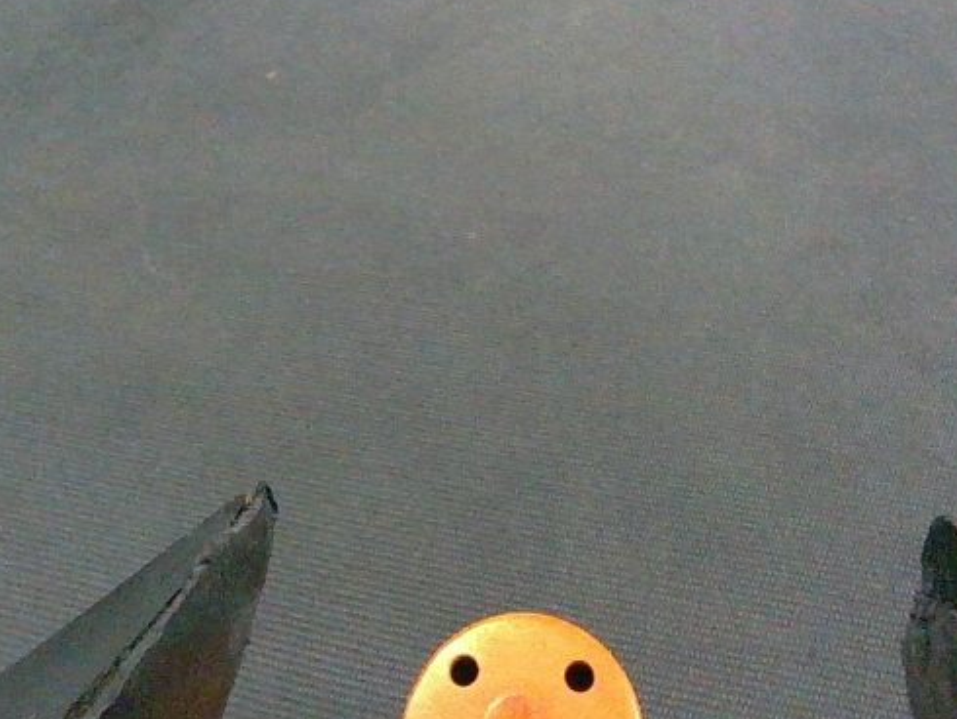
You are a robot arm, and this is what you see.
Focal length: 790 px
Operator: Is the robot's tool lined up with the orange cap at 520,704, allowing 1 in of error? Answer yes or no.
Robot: No
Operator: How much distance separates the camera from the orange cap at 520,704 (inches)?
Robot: Approximately 5.7 in
